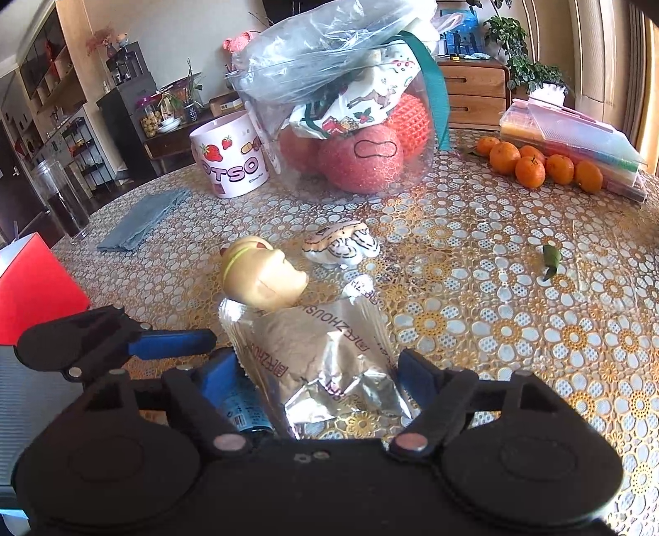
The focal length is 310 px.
Prompt: Estimate the distance from the camera to the leafy potted plant @ (532, 67).
[A] 92 centimetres [B] 49 centimetres
Response: [A] 92 centimetres

Prompt: How far does the low wooden sideboard @ (473, 94) lie from the point of view of this shot?
[A] 113 centimetres [B] 51 centimetres [C] 76 centimetres [D] 34 centimetres
Response: [A] 113 centimetres

Prompt: Work out how far the round table @ (515, 312) is from the camera's viewpoint.
[A] 12 centimetres [B] 17 centimetres
Response: [B] 17 centimetres

Prompt: Tell me the distance from the camera to pixel (528, 260).
[A] 10 centimetres [B] 19 centimetres
Response: [B] 19 centimetres

Prompt: Relative to the camera, is the pale wall @ (179, 35) nearer than pixel (552, 283)?
[A] No [B] Yes
Response: [A] No

Prompt: Pixel (167, 74) is how far from the pale wall @ (179, 35)?
[A] 37 centimetres [B] 20 centimetres
Response: [A] 37 centimetres

Prompt: How far apart, point to point, are pixel (280, 369) and the round table @ (515, 312)?
[A] 4 centimetres [B] 6 centimetres [C] 9 centimetres [D] 14 centimetres
Response: [D] 14 centimetres

